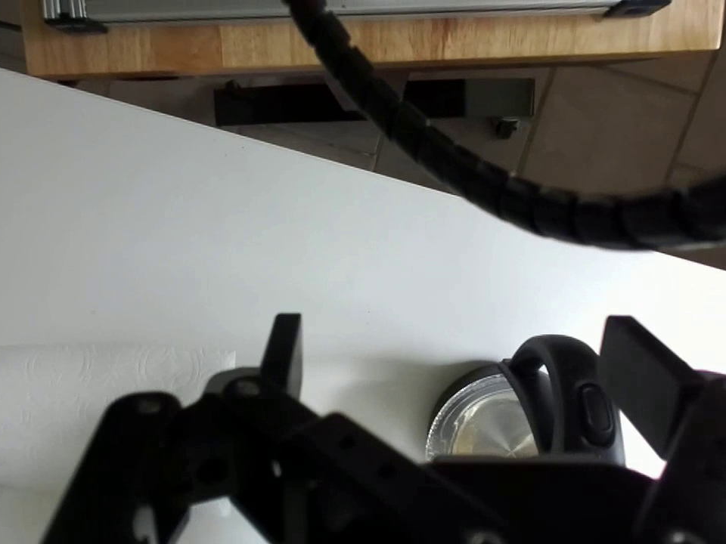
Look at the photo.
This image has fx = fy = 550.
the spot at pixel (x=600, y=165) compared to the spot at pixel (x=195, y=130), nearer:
spot at pixel (x=195, y=130)
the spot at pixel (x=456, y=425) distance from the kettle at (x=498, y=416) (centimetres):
3.9
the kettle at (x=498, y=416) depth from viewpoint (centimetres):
50.6
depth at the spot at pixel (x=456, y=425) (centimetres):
51.7
